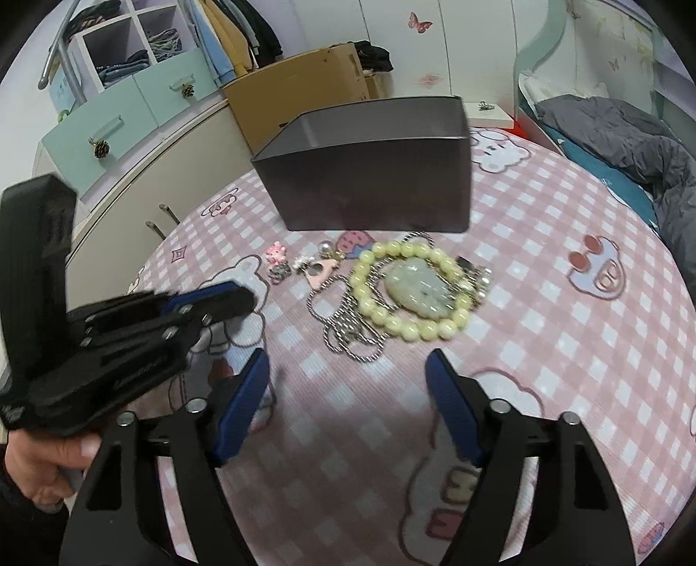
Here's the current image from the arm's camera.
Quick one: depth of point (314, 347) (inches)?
5.6 inches

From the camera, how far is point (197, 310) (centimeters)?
12.7 centimeters

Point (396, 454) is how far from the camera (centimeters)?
9.8 centimeters

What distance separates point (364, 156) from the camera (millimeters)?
139 millimeters

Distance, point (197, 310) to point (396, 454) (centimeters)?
12.1 centimeters

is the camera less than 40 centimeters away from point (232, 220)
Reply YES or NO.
YES

